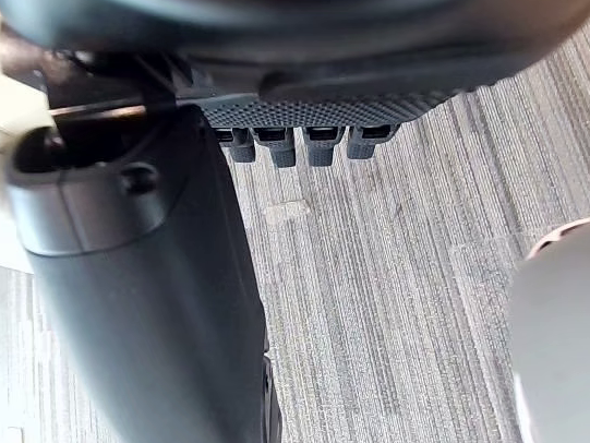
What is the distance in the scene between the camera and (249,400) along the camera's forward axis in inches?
2.92

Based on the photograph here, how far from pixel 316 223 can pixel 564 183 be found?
0.436 metres

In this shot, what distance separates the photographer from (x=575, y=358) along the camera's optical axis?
0.245 feet

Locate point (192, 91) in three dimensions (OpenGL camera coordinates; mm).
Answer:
(-18, 23, -57)

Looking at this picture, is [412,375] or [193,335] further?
[412,375]

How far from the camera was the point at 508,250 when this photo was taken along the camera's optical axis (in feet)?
1.888

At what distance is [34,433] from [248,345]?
53.61 inches

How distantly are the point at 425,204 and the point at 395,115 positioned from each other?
0.605 meters

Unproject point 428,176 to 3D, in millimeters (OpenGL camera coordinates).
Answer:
(258, 88, -642)

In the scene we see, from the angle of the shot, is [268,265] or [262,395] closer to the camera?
[262,395]

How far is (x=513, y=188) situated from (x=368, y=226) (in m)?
0.258

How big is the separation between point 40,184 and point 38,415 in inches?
53.00

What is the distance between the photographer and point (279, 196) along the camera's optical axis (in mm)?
767

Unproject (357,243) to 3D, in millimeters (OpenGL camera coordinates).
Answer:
(129, -46, -684)

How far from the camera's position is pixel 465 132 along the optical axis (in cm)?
62.3

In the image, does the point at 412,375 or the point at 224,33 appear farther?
the point at 412,375

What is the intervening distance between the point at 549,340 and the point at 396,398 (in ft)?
2.087

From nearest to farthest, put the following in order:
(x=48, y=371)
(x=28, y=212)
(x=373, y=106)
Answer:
(x=28, y=212), (x=373, y=106), (x=48, y=371)

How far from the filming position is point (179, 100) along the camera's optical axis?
0.186 ft

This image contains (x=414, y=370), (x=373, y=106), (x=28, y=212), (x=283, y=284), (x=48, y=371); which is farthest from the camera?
(x=48, y=371)

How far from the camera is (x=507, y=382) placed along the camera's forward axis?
559 millimetres

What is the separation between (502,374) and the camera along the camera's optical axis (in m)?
0.563

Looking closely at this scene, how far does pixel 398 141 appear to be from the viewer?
26.43 inches
